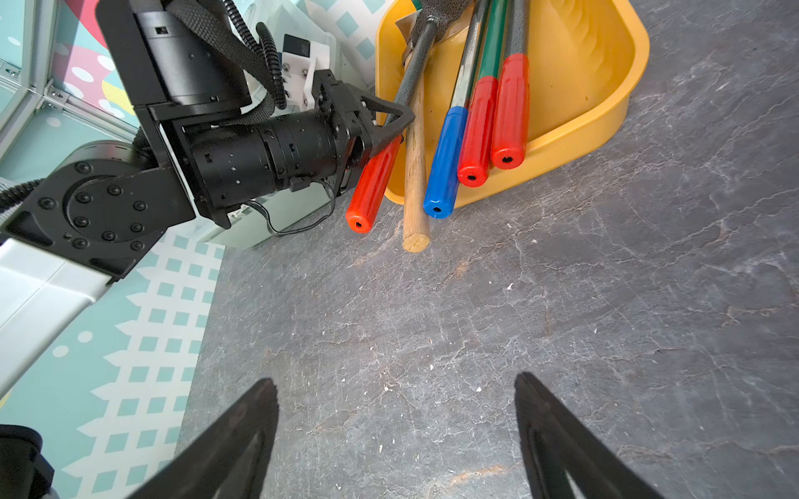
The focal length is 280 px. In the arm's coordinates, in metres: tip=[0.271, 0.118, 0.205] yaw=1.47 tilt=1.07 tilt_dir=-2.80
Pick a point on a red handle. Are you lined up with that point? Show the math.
Red handle: at (367, 196)
Going straight down, the gripper lands at: (537, 396)
Gap right in the image ≈ -0.069 m
Gap up in the image ≈ 0.136 m
Image right, in the arm's axes = (cos(yaw), sin(yaw)) = (cos(1.47), sin(1.47)) = (0.101, 0.995)
Image up, in the arm's axes = (-sin(yaw), cos(yaw)) = (-0.995, 0.101)
Move = gap right * image right + gap up * image up = -0.069 * (0.101, 0.995) + 0.136 * (-0.995, 0.101) = (-0.142, -0.055) m
Target = tip + move = (0.271, 0.118) + (-0.142, -0.055) = (0.129, 0.063) m
Distance to move = sqrt((-0.142)^2 + (-0.055)^2) = 0.152 m
Lined up (within 0.02 m)? 0.152 >= 0.02, so no
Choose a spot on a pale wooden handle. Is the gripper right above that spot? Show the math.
Pale wooden handle: at (414, 222)
Going straight down, the gripper lands at: (537, 396)
Gap right in the image ≈ -0.048 m
Gap up in the image ≈ 0.122 m
Image right, in the arm's axes = (cos(yaw), sin(yaw)) = (cos(1.47), sin(1.47)) = (0.101, 0.995)
Image up, in the arm's axes = (-sin(yaw), cos(yaw)) = (-0.995, 0.101)
Move = gap right * image right + gap up * image up = -0.048 * (0.101, 0.995) + 0.122 * (-0.995, 0.101) = (-0.126, -0.035) m
Target = tip + move = (0.271, 0.118) + (-0.126, -0.035) = (0.145, 0.083) m
Distance to move = sqrt((-0.126)^2 + (-0.035)^2) = 0.131 m
Lined up (within 0.02 m)? 0.131 >= 0.02, so no
